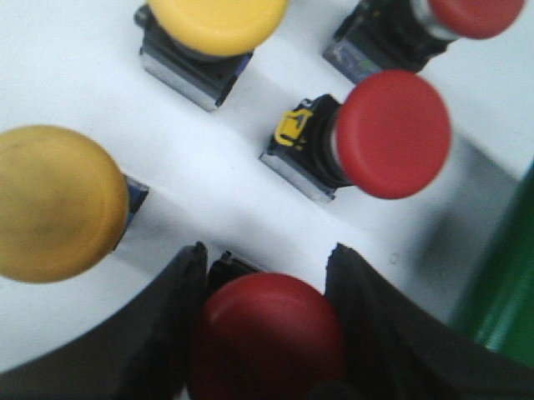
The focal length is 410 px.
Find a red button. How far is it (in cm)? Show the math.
Location: (267, 332)
Endpoints: (194, 336), (341, 336)
Span in pixels = 341 − 194 = 147 px
True span ≈ 3.6 cm
Depth = focal length × true span / span in pixels = 410 × 3.6 / 147 = 10.0 cm
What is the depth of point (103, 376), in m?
0.06
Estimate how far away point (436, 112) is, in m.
0.12
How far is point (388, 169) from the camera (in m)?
0.12
